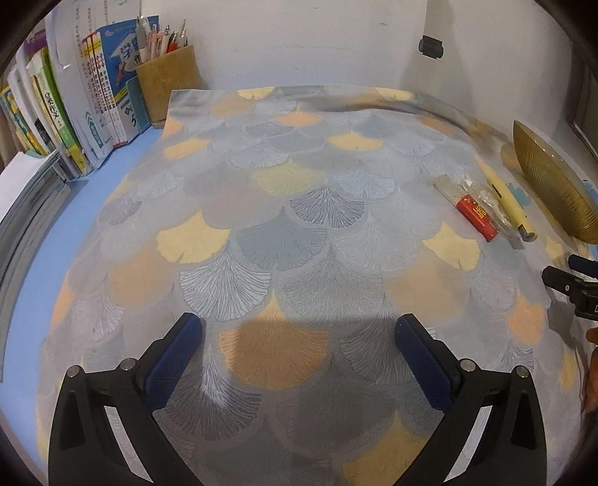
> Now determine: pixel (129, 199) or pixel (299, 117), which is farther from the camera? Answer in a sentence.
Seen from the camera, of pixel (129, 199) and pixel (299, 117) the further one is pixel (299, 117).
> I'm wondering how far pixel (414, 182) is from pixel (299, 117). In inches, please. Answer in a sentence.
As the crow flies, pixel (299, 117) to pixel (414, 182) is 6.5 inches.
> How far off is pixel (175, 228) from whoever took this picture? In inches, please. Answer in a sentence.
From where the picture was taken, pixel (175, 228) is about 5.9 inches away.
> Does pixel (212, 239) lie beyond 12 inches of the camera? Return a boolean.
false
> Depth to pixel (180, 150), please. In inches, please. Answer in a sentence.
Measured from the camera, pixel (180, 150) is 8.7 inches away.
